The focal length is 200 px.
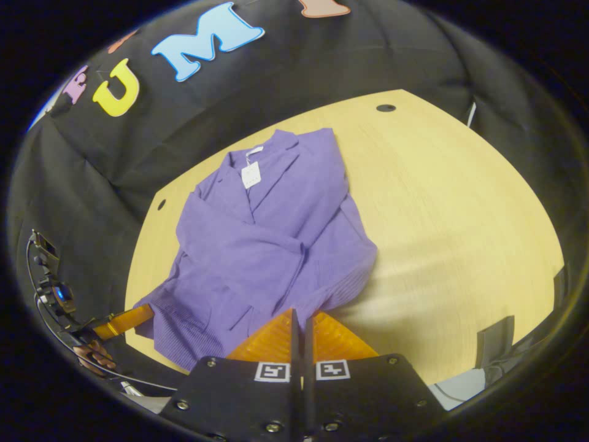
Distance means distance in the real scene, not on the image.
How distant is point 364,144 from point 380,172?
0.100 meters

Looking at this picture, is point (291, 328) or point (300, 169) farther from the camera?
point (300, 169)

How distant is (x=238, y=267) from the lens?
10.69 inches

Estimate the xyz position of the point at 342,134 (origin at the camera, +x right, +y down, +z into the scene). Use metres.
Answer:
(0.109, -0.228, 0.406)

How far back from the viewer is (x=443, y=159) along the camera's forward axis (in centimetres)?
25.5

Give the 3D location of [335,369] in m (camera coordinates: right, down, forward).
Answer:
(0.017, 0.073, 0.061)

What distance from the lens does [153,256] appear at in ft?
1.496

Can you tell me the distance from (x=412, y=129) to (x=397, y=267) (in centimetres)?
34.0

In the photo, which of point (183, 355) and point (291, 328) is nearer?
point (291, 328)

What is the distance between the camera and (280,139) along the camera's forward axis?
0.461 meters

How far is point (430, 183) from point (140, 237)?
2.907 ft

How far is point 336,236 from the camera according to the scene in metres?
0.260

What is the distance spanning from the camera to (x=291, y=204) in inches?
13.17

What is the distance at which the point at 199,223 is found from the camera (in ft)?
1.246

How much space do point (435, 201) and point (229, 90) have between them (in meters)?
0.638

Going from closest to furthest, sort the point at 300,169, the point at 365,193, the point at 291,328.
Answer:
the point at 291,328 < the point at 365,193 < the point at 300,169

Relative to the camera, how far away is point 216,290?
0.279 metres
